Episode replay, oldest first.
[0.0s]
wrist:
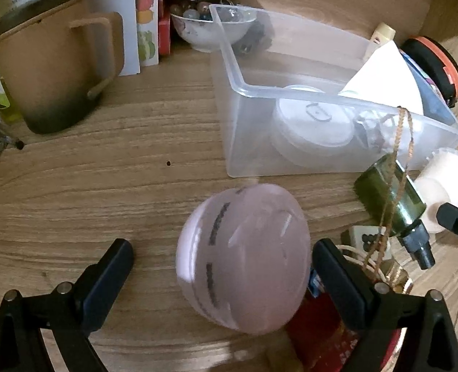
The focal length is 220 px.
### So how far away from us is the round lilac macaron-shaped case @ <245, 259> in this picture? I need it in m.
0.077 m

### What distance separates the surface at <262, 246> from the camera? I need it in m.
0.082 m

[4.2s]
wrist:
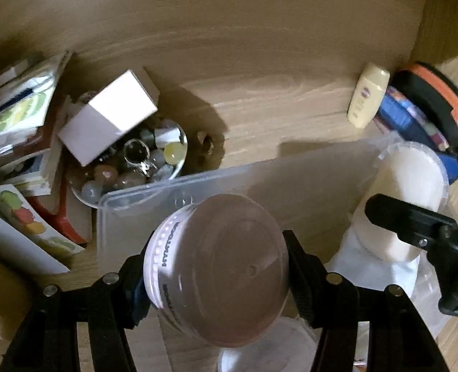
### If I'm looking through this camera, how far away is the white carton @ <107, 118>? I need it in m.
0.126 m

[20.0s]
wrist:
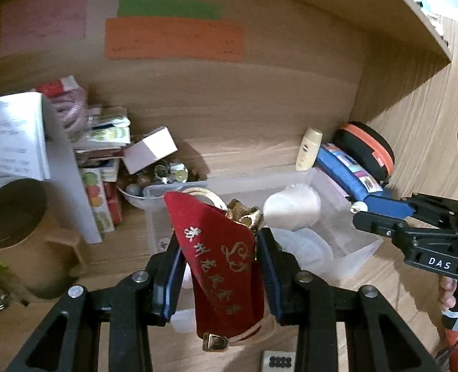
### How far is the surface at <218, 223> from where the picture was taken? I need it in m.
0.105 m

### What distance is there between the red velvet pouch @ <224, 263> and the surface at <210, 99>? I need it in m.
0.295 m

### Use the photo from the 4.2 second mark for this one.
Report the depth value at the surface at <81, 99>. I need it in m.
0.144 m

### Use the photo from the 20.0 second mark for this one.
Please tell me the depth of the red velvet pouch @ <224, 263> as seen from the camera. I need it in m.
0.100 m

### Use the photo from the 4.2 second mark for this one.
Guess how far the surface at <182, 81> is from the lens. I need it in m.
0.198 m

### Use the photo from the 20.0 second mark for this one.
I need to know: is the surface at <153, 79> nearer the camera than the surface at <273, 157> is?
yes

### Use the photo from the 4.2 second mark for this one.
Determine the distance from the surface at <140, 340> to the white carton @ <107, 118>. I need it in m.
0.163 m

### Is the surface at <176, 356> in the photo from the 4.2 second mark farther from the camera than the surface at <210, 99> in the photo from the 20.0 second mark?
no

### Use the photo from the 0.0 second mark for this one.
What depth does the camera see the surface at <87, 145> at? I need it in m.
0.147 m

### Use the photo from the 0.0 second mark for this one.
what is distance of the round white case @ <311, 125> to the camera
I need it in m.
0.111 m

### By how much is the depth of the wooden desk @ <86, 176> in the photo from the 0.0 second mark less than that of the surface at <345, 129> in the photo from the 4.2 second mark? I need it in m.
0.157 m

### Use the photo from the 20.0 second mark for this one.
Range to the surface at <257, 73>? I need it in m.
0.337 m

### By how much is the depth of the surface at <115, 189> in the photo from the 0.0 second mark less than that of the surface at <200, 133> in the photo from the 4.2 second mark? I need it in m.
0.079 m

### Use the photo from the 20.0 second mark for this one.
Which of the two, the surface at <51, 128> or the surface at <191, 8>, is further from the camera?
the surface at <191, 8>

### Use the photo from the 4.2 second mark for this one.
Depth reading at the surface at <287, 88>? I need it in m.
0.247 m

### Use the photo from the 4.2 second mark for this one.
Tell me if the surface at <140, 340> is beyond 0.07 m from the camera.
yes

